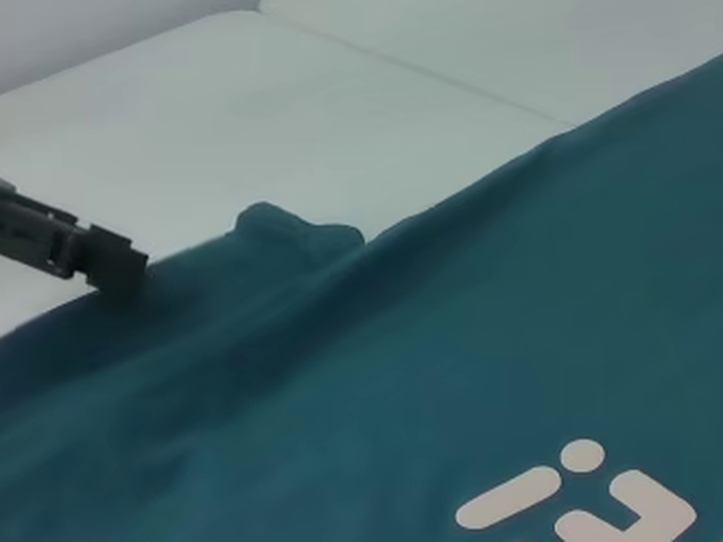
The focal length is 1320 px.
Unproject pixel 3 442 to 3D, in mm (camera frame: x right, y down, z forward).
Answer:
(-130, 62, 487)

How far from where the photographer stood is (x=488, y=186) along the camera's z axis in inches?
22.87

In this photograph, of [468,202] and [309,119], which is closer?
[468,202]

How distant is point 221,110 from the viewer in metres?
0.753

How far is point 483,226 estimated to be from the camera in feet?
1.847

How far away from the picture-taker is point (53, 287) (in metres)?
0.605

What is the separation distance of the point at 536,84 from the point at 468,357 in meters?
0.253

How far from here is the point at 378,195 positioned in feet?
2.029

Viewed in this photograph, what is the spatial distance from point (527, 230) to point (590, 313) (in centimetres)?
7.3

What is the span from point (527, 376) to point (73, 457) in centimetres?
16.3

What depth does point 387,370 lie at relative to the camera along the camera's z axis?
1.588 feet

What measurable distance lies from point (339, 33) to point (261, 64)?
0.182 feet

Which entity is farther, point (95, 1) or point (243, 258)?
point (95, 1)

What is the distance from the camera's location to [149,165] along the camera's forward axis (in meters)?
0.705

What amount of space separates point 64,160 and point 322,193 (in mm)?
177

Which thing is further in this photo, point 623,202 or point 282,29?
point 282,29

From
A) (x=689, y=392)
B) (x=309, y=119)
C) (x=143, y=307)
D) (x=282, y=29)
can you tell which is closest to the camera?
(x=689, y=392)

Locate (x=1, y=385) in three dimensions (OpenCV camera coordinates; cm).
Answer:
(-14.2, 4.5, 52.7)

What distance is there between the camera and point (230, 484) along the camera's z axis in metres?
0.445

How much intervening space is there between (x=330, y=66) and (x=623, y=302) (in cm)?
33.5

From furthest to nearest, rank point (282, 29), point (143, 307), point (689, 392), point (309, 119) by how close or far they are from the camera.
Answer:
point (282, 29) → point (309, 119) → point (143, 307) → point (689, 392)

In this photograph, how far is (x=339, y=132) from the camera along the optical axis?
0.691 meters

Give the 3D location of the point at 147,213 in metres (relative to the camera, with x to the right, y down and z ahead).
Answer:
(-0.106, -0.029, 0.654)
